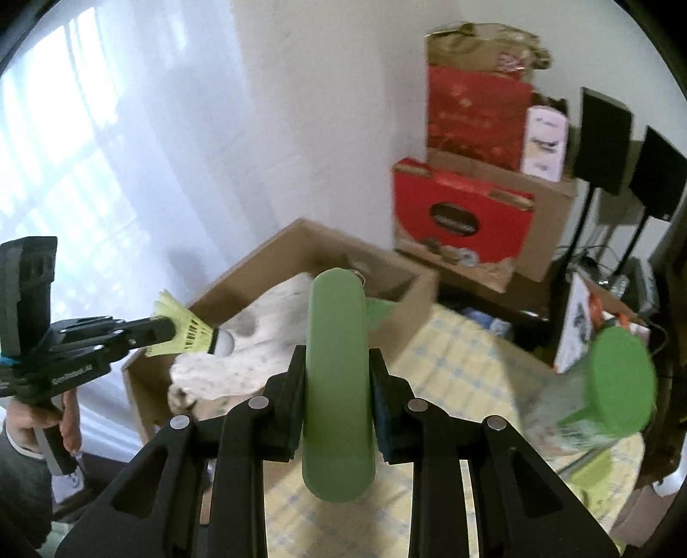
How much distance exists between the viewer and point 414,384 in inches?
11.19

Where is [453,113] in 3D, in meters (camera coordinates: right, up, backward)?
(0.246, 0.363, -0.432)

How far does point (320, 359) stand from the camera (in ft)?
0.332

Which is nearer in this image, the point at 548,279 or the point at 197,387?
the point at 197,387

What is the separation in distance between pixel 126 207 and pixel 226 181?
16.2cm

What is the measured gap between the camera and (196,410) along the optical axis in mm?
288

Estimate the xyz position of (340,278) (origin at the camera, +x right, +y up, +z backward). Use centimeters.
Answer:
(0.2, 0.3, -12.6)

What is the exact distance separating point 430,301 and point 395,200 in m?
0.351

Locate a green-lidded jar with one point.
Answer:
(618, 386)

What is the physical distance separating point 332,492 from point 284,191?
359mm

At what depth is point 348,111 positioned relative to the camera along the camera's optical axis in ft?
1.053

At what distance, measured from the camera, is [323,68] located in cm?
25.6

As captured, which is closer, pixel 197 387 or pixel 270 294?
pixel 197 387

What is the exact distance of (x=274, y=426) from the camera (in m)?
0.071

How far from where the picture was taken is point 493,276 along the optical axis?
1.755 feet

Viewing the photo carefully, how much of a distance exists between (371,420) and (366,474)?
2.1 centimetres

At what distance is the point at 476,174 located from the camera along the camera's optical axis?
481mm

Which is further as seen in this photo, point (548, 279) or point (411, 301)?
point (548, 279)
